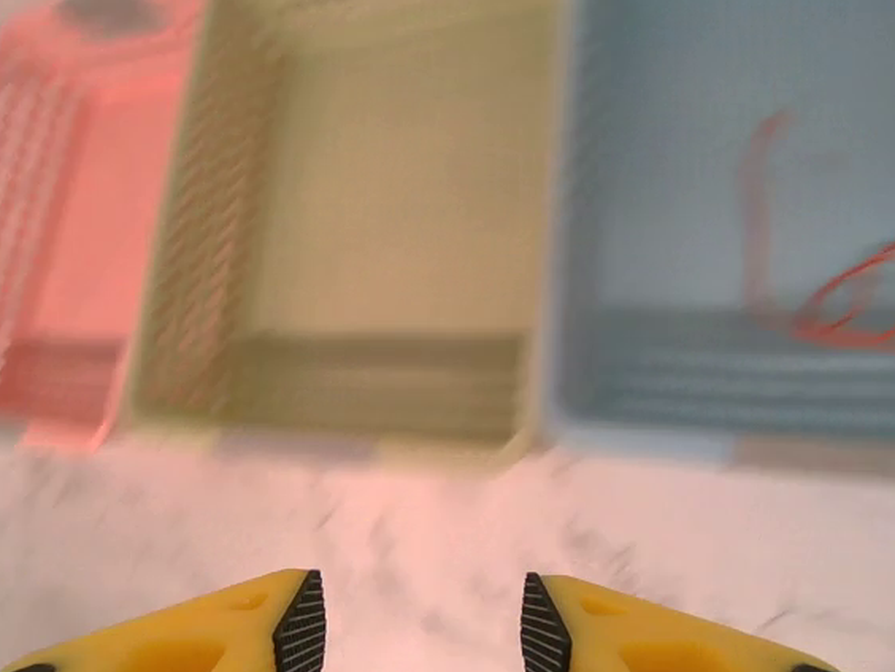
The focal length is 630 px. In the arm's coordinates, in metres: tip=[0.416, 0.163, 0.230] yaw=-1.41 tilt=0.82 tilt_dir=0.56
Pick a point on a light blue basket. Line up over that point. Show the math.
Light blue basket: pixel (662, 367)
Going straight down, the gripper lands at: (606, 561)
Gap right in the picture ~ 0.033 m
Gap up in the picture ~ 0.087 m
Picture right, in the arm's axes = (cos(yaw), sin(yaw)) = (cos(-1.41), sin(-1.41)) = (0.160, -0.987)
Picture up, in the arm's axes = (-sin(yaw), cos(yaw)) = (0.987, 0.160)
Move = gap right * picture right + gap up * picture up = 0.033 * (0.160, -0.987) + 0.087 * (0.987, 0.160) = (0.091, -0.019) m
New position = tip + move = (0.416, 0.163) + (0.091, -0.019) = (0.507, 0.144) m
Distance to move = sqrt(0.091**2 + (-0.019)**2) = 0.093 m
Already lined up (within 0.02 m)? 0.093 >= 0.02, so no
